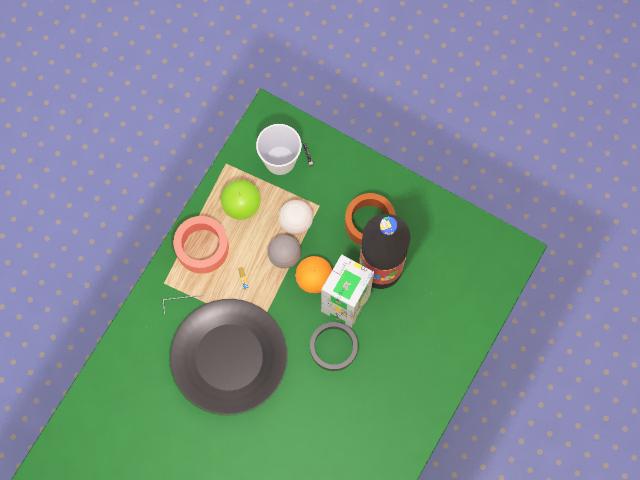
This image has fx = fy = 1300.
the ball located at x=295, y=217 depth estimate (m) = 2.57
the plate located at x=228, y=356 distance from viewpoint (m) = 2.56
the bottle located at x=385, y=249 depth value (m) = 2.36
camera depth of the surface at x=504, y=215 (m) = 3.28
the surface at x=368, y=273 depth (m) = 2.41
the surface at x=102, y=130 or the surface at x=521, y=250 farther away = surface at x=102, y=130
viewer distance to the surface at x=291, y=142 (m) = 2.64
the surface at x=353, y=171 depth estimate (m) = 2.67
